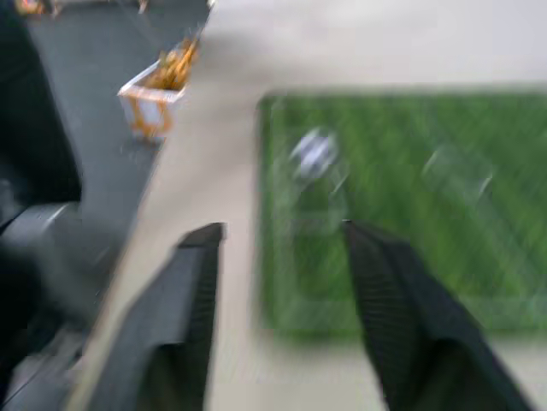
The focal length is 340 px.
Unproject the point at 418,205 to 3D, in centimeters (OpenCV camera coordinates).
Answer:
(7.9, 0.0, 17.9)

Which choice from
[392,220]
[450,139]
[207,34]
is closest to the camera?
[392,220]

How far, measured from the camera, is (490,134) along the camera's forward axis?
21.9 centimetres

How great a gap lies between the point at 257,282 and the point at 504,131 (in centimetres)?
19.3

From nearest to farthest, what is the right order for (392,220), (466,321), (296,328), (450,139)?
(466,321)
(296,328)
(392,220)
(450,139)

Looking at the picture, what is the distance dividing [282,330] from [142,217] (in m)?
0.096

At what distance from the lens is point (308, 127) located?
0.232 meters

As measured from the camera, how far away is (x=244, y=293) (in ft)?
0.484

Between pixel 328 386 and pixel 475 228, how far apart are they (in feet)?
0.354

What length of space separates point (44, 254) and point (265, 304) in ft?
0.884

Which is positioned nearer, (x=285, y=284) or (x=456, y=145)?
(x=285, y=284)

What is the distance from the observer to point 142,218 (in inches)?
7.11

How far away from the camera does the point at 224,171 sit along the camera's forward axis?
8.01 inches

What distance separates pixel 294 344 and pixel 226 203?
84 millimetres

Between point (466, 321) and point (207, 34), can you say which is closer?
point (466, 321)

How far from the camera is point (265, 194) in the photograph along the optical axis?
18.9 centimetres

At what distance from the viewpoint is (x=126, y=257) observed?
16.3 centimetres

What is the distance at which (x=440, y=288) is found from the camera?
66mm

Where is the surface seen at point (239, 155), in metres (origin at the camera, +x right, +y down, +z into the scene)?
(-0.018, -0.031, 0.214)

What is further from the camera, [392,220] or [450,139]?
[450,139]

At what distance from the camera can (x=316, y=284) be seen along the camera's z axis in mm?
148

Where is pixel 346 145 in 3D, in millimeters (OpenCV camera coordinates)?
(50, -38, 217)
